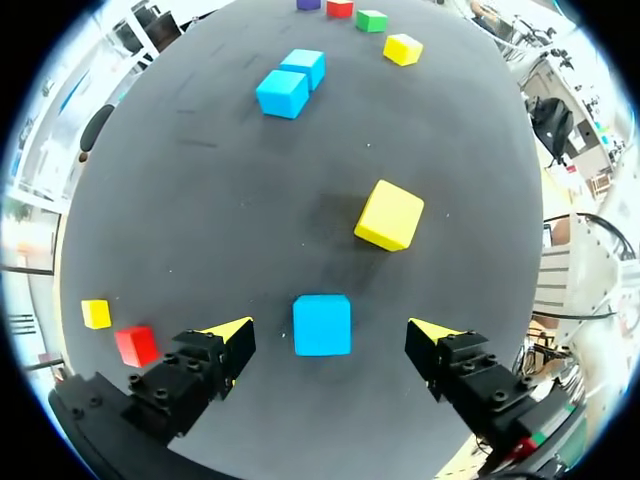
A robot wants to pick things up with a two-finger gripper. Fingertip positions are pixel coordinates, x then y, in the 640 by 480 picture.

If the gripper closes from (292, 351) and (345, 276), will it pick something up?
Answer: Yes

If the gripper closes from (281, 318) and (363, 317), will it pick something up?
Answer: Yes

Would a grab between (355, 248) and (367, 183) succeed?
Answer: Yes

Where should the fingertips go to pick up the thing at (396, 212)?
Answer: [[346, 204], [417, 238]]

